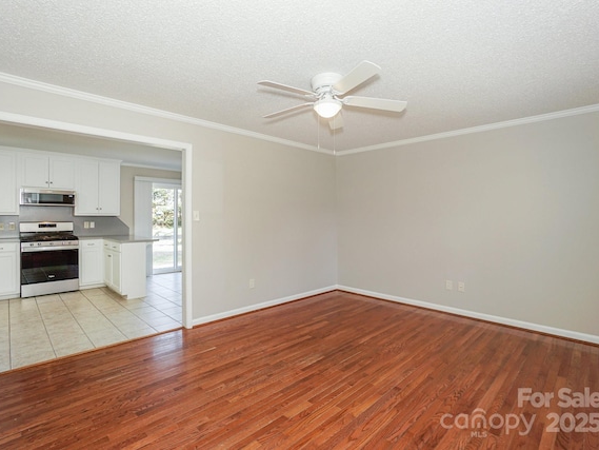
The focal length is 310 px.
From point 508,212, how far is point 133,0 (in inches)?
163

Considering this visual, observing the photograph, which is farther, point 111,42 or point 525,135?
point 525,135

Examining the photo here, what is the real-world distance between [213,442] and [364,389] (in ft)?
3.85

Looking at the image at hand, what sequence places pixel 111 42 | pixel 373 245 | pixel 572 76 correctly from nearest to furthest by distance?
pixel 111 42 < pixel 572 76 < pixel 373 245

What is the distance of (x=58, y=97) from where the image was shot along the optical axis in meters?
2.70

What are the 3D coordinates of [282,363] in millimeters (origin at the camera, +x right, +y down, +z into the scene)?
(-156, 1247, 2823)

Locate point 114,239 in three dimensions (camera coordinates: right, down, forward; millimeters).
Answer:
(-3124, 248, 5157)

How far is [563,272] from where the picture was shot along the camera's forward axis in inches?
137

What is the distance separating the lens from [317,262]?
527 cm

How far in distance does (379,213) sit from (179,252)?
4.88 meters

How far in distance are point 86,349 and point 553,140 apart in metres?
5.34

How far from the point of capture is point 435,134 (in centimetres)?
432

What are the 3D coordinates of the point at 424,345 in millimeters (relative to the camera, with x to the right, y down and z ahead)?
(1284, 1234, 3258)

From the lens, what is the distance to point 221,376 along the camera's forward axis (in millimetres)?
2562

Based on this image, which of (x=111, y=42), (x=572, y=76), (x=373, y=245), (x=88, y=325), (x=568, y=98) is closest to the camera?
(x=111, y=42)

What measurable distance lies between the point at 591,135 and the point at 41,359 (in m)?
5.77

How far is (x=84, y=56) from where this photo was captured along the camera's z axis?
218cm

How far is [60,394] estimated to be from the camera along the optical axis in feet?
7.40

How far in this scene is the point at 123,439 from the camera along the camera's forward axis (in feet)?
5.96

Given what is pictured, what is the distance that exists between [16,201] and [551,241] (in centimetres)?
758

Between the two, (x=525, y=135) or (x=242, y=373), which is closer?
(x=242, y=373)

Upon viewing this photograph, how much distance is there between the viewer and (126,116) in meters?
3.11

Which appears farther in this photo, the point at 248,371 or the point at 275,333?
the point at 275,333
